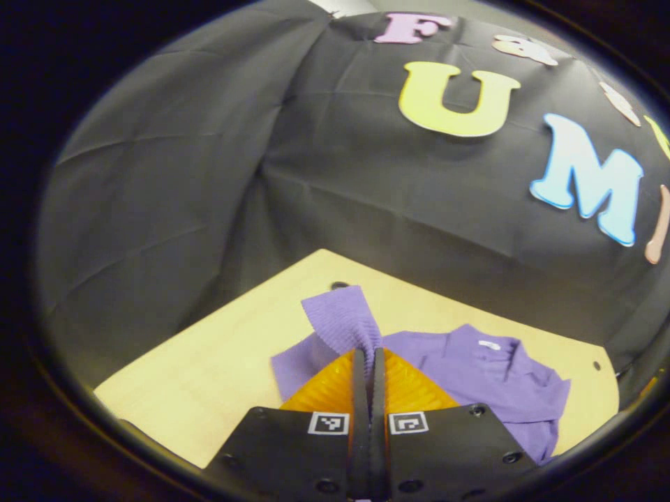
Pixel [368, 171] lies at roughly 0.631 m from the camera.
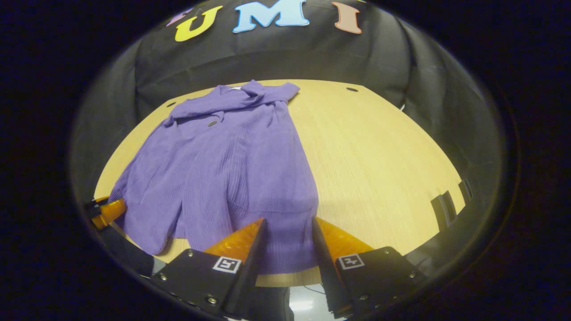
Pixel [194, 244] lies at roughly 0.101 m from the camera.
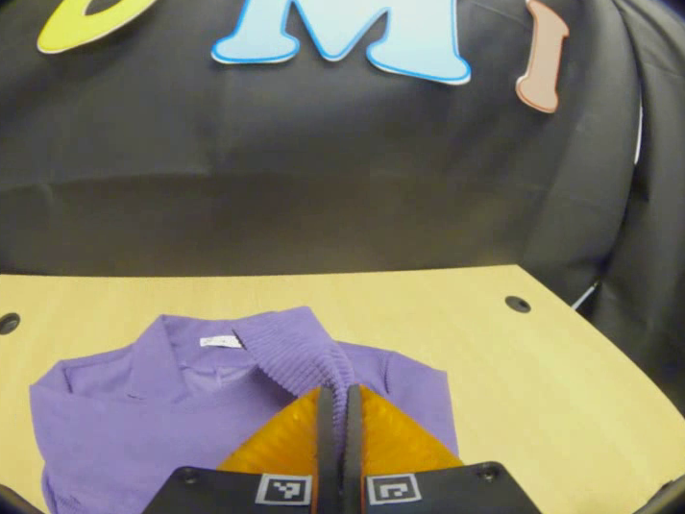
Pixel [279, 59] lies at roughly 0.337 m from the camera.
